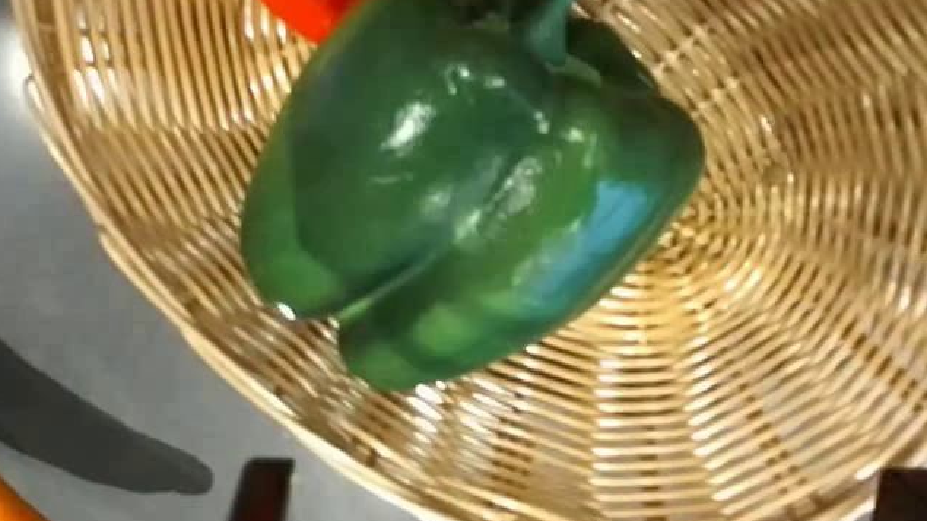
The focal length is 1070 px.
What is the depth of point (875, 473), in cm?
23.3
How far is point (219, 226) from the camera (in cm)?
25.7
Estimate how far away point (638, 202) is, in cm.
19.5
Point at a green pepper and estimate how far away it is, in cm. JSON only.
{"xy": [478, 174], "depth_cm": 18.9}
